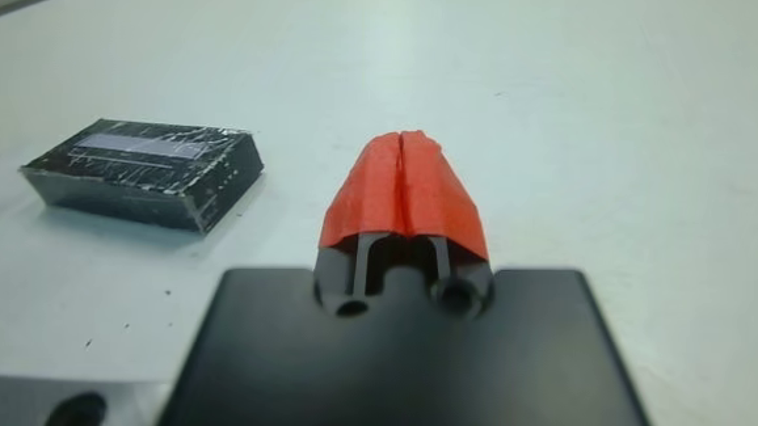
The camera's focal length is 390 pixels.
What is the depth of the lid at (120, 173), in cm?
21.1
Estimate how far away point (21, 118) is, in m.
0.307
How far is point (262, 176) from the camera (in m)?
0.221
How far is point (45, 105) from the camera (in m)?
0.321
